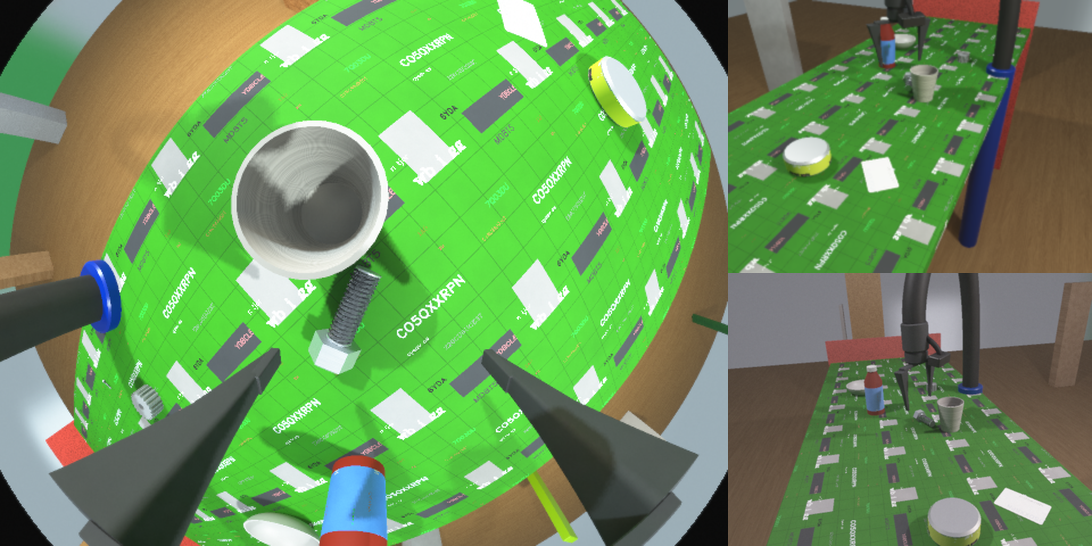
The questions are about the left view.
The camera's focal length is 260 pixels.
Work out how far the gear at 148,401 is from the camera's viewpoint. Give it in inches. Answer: Approximately 7.8 inches.
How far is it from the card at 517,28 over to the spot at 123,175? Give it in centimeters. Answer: Somewhere around 192.7 centimeters.
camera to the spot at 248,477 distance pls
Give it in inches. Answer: I'd say 9.0 inches.
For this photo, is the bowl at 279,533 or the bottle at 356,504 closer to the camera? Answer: Should be the bottle.
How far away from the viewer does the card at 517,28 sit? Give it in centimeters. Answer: The camera is 14.9 centimeters from the card at 517,28.
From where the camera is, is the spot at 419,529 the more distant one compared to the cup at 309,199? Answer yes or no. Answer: Yes.
